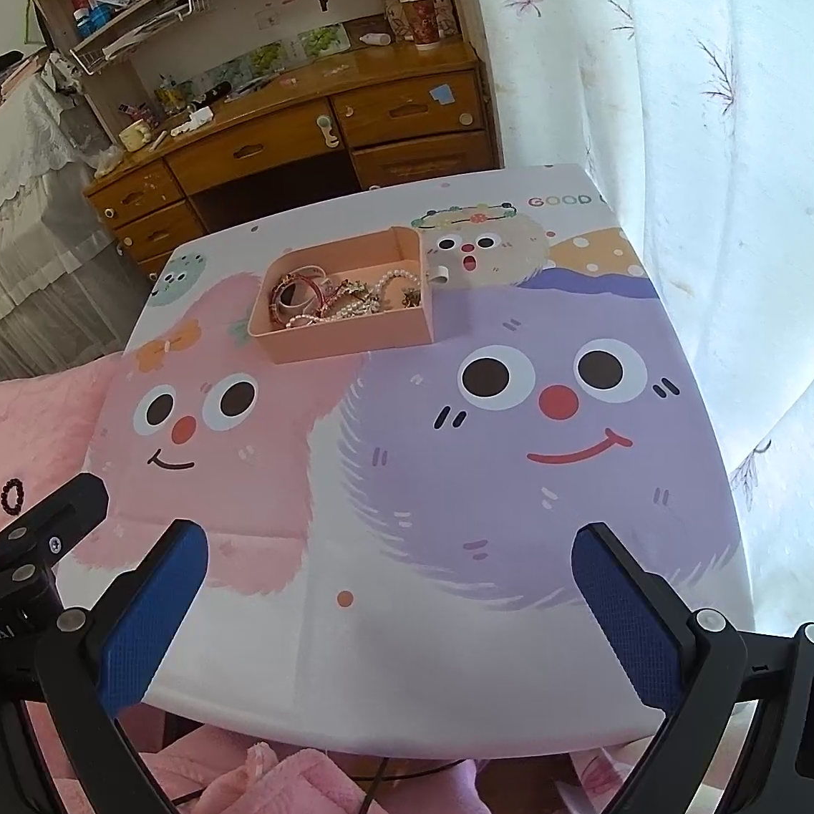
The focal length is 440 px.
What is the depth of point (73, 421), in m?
0.696
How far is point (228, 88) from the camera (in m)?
1.105
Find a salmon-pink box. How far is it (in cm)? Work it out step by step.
Pixel: (364, 257)
Edges: (253, 306), (426, 283)
Apparent size = √((426 − 253)² + (306 − 283)²) = 175 px
True size ≈ 18.2 cm
Depth = focal length × true size / apparent size = 440 × 18.2 / 175 = 45.8 cm
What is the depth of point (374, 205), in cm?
56.4
